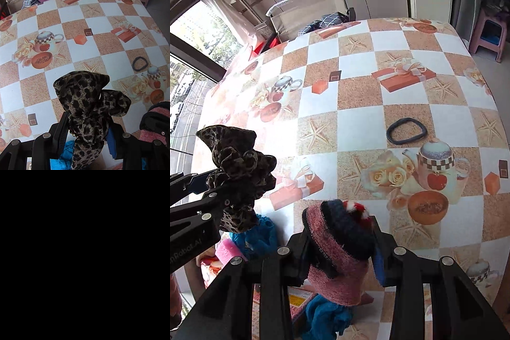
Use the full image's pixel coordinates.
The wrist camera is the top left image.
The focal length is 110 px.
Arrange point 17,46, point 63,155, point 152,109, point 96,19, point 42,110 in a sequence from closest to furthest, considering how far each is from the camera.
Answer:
point 152,109 < point 63,155 < point 42,110 < point 17,46 < point 96,19

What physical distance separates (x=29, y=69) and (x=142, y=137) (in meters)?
0.261

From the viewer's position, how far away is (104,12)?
27.1 cm

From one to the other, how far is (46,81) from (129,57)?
0.657 feet

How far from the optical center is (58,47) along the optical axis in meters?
0.238

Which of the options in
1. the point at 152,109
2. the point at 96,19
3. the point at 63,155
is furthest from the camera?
the point at 96,19

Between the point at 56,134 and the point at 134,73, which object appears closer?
the point at 56,134

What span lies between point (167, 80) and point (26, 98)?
36.6 centimetres

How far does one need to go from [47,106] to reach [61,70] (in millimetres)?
81

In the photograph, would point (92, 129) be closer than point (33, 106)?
Yes

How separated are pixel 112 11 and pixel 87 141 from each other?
344mm

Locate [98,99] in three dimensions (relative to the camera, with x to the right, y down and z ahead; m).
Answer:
(0.012, 0.013, 0.092)

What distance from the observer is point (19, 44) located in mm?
235

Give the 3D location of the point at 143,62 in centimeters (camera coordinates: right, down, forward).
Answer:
(14.9, -5.8, 24.6)

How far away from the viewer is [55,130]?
0.084 meters

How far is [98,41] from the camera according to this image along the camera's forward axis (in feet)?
0.815

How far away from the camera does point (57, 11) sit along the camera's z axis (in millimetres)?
257

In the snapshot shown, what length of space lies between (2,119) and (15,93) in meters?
0.079

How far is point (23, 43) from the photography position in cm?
23.6

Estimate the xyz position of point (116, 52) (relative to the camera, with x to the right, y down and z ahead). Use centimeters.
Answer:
(7.5, -7.9, 24.5)

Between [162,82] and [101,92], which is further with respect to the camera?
[162,82]

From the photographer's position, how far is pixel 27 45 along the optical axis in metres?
0.236

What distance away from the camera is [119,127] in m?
0.089
